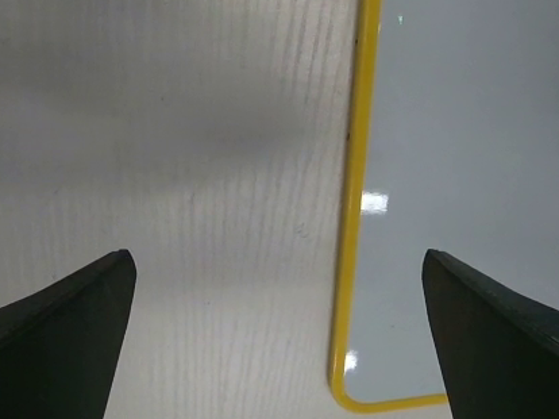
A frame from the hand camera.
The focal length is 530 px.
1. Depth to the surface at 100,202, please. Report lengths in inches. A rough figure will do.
7in
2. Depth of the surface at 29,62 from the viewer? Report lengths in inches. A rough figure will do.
7in
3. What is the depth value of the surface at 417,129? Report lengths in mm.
200mm
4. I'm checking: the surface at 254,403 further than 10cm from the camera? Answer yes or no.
yes
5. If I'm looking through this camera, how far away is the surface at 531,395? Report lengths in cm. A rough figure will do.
9cm
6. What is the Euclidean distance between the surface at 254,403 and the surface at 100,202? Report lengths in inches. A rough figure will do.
4in
